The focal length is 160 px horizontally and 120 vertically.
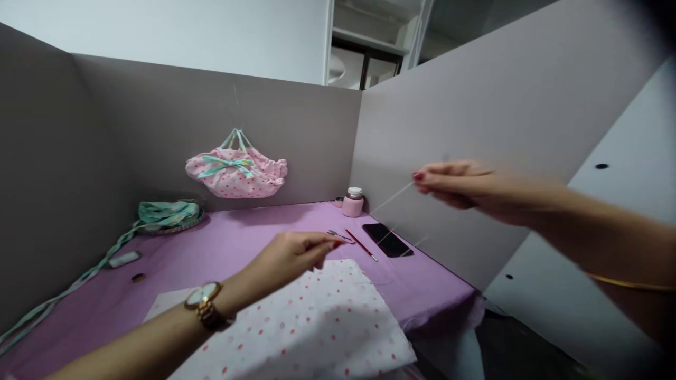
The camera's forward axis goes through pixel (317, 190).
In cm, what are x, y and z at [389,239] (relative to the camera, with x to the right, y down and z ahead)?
(22.8, 20.6, 52.1)

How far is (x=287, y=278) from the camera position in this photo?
17.2 centimetres

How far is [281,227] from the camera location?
0.58 metres

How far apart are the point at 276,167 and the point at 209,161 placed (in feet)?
0.64

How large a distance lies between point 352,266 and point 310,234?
0.950 feet

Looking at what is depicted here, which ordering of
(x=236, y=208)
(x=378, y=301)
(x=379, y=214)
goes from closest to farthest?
(x=378, y=301)
(x=379, y=214)
(x=236, y=208)

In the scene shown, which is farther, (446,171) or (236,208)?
(236,208)

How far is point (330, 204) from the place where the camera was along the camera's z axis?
76.0cm

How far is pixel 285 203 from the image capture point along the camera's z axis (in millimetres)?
771

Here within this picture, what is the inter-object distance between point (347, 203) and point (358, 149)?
12.06 inches

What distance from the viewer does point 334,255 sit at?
0.44m

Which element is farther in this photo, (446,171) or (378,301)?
(378,301)

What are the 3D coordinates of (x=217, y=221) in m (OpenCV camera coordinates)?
(-0.364, 0.151, 0.597)

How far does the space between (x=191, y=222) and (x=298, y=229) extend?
1.119ft

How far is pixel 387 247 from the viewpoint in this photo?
1.572 ft

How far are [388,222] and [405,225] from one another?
5.6cm

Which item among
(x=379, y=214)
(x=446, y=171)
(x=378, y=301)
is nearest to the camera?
(x=446, y=171)

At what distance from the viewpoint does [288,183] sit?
75.1 centimetres

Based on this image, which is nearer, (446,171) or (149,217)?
(446,171)

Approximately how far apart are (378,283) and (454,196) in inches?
12.88

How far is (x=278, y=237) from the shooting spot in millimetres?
192

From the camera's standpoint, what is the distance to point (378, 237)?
528mm

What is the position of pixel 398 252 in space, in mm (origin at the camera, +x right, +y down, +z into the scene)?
(225, 231, 461)
